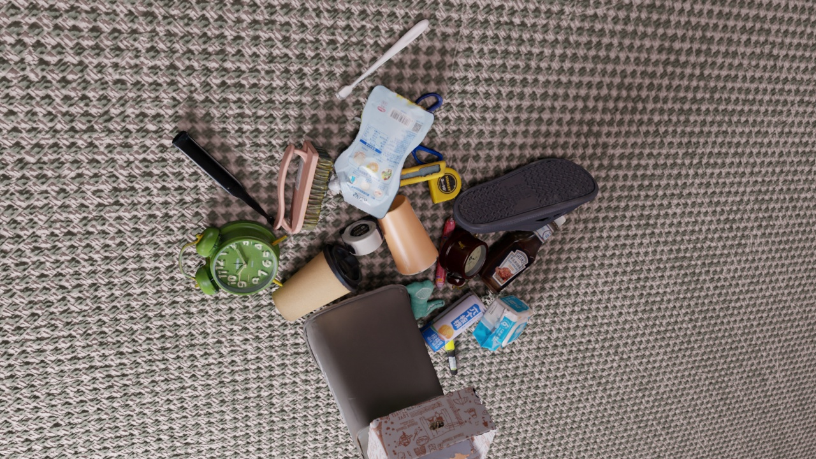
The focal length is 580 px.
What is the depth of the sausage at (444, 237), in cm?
107.4
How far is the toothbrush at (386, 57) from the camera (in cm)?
88.3
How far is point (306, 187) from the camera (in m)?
0.874
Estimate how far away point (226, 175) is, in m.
0.871
